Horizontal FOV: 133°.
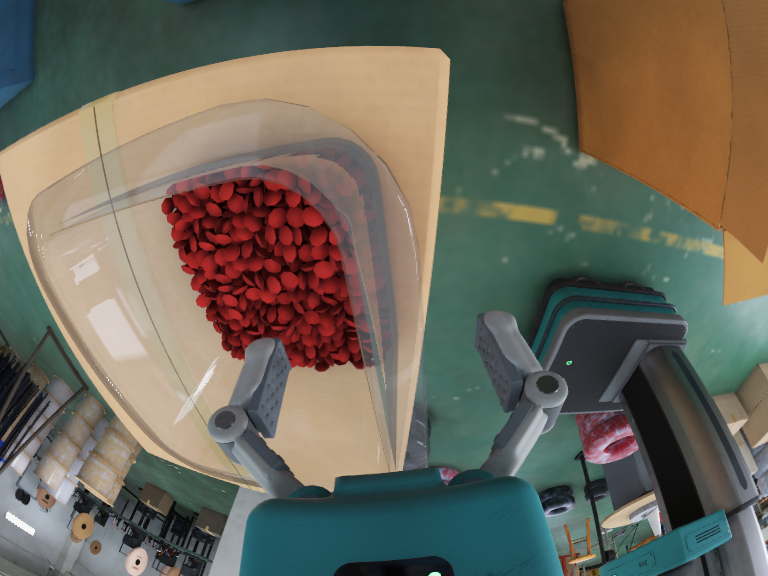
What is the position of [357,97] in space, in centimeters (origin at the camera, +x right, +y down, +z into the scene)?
(-1.2, -8.8, 13.6)

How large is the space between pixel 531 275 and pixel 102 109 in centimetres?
117.9

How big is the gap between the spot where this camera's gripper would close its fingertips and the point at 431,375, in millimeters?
1348

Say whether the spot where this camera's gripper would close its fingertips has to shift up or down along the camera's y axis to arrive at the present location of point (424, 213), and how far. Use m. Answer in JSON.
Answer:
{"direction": "up", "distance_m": 0.057}

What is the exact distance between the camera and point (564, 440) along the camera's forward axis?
163.9cm

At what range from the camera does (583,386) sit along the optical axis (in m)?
0.991

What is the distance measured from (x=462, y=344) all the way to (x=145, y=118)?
127.2cm

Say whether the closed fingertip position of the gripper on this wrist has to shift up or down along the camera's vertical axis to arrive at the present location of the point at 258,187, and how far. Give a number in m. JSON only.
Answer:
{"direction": "up", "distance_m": 0.065}

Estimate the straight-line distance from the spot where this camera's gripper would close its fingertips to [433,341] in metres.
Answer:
1.205

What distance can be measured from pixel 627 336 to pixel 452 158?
31.08 inches

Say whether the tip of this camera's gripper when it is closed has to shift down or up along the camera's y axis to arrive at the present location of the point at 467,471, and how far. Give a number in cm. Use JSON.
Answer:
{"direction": "down", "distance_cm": 2.2}

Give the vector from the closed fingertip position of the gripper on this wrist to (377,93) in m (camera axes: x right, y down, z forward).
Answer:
(-0.002, -0.108, 0.016)

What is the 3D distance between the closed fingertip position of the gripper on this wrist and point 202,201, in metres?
0.116

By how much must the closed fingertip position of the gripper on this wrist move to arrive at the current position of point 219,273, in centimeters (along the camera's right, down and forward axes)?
(-9.2, -2.7, 5.3)

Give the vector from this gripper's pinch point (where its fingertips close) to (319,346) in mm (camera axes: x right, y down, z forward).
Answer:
(-37, 15, 73)

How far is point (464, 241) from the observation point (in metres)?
1.046

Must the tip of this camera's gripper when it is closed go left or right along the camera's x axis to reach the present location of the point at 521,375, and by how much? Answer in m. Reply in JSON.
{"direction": "right", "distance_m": 0.042}

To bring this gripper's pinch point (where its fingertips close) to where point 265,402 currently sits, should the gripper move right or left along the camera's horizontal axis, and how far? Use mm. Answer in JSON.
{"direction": "left", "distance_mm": 35}

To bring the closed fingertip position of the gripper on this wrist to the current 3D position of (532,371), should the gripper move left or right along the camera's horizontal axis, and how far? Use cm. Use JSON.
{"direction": "right", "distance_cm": 4.5}

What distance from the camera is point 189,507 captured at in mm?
3920
